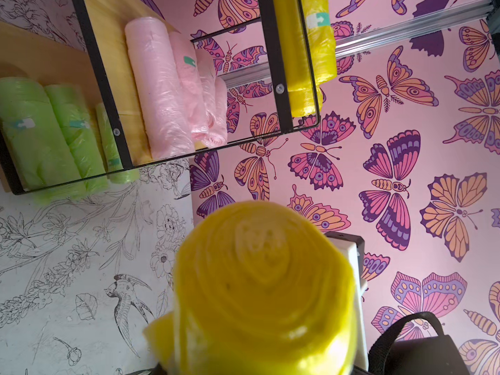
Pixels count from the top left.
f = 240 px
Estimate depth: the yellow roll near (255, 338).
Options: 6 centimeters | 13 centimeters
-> 6 centimeters
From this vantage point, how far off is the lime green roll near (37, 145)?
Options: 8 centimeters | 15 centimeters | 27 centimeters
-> 27 centimeters
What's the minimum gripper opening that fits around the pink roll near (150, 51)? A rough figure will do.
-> 5 centimeters
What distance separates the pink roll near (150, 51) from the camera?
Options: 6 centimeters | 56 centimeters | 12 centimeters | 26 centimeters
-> 26 centimeters
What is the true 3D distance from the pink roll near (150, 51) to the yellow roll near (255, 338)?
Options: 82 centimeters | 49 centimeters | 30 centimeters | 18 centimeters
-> 30 centimeters
